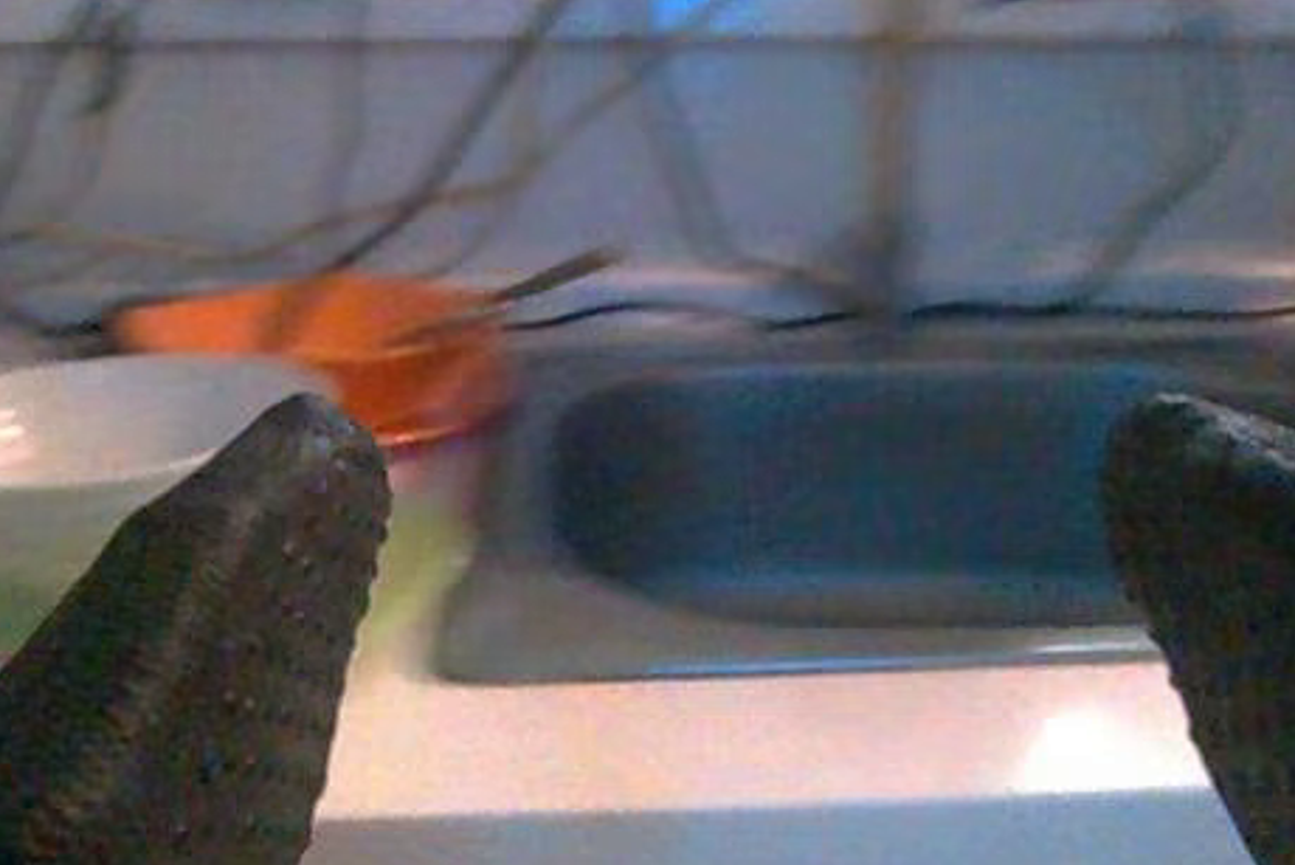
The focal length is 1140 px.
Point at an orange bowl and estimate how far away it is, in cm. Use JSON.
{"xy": [432, 387], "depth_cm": 60.3}
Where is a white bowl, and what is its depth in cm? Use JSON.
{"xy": [43, 463], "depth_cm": 44.4}
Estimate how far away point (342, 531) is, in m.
0.092
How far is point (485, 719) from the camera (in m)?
0.348
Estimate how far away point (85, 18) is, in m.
0.727
